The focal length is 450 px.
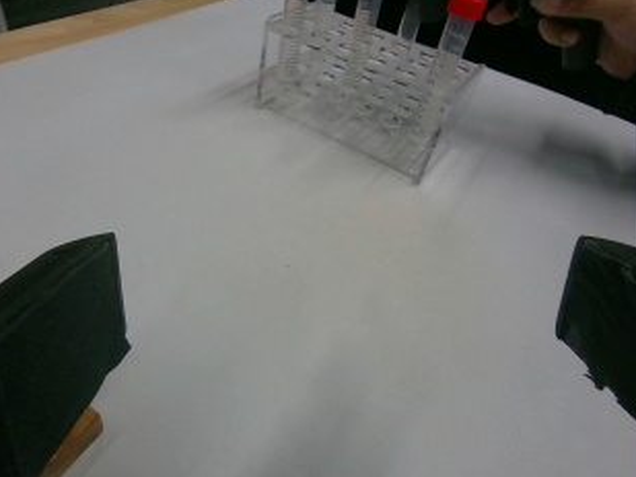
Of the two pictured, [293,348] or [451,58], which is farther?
[451,58]

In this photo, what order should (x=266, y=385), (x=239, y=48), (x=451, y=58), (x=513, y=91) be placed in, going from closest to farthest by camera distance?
(x=266, y=385), (x=451, y=58), (x=239, y=48), (x=513, y=91)

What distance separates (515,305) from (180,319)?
0.634 feet

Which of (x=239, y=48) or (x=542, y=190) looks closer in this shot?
(x=542, y=190)

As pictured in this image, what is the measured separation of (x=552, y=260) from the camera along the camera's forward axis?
0.309 meters

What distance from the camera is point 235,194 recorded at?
0.295 metres

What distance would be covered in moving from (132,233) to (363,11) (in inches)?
8.94

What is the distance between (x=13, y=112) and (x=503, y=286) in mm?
358

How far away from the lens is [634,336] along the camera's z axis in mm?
71

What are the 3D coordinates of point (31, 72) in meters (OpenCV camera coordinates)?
(-0.235, -0.136, 0.354)

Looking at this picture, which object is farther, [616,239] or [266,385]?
[616,239]

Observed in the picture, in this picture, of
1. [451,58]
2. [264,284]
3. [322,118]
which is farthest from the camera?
[322,118]

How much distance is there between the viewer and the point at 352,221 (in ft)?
0.979

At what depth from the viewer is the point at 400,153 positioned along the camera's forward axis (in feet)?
1.118

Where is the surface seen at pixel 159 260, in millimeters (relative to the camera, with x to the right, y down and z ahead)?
(-87, 12, 243)

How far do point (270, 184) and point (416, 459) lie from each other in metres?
0.192

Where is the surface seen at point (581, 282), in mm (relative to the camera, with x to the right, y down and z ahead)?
(47, 8, 81)

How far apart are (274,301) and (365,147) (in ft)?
0.549

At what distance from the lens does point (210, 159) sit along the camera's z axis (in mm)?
317

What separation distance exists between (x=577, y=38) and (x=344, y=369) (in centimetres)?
30.1

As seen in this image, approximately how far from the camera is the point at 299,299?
243 mm

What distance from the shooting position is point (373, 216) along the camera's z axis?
1.000 feet

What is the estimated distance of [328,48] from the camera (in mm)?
329
